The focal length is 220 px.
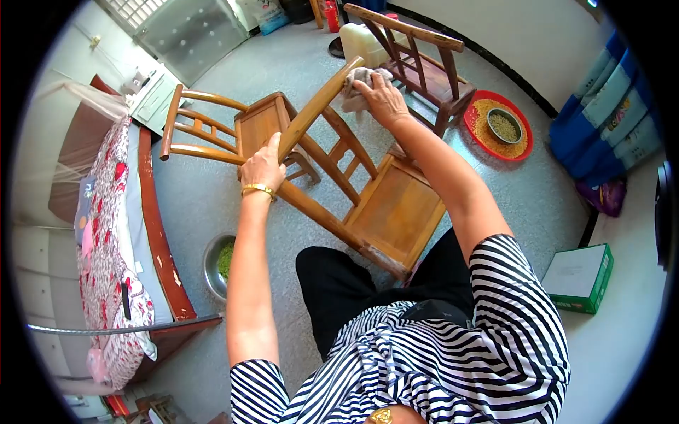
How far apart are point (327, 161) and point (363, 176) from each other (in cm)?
53.6

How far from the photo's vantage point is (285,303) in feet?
3.001

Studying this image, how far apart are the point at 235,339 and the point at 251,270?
101 millimetres

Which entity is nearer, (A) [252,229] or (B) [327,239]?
(A) [252,229]

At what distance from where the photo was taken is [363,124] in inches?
40.78

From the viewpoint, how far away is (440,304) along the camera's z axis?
0.424m

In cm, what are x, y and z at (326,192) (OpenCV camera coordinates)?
(-7.0, -10.5, 98.7)

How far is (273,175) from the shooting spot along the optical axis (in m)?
0.348

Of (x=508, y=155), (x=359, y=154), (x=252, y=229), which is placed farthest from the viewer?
(x=508, y=155)

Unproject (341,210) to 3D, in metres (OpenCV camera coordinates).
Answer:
(-0.002, -0.025, 0.961)

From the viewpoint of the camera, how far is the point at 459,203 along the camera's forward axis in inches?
10.80

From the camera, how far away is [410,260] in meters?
0.590

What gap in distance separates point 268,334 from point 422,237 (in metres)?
0.499

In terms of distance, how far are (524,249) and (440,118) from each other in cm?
72.4

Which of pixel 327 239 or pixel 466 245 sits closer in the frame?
pixel 466 245

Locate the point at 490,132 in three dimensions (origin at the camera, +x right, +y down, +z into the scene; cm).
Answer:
(77.3, -43.3, 87.4)

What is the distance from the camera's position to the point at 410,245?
60.2 cm

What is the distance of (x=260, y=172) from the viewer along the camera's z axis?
340mm

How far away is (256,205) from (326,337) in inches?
14.54

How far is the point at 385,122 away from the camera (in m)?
0.399

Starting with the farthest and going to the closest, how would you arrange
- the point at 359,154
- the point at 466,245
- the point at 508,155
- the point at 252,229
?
the point at 508,155 > the point at 359,154 > the point at 252,229 > the point at 466,245

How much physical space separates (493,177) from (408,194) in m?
0.589
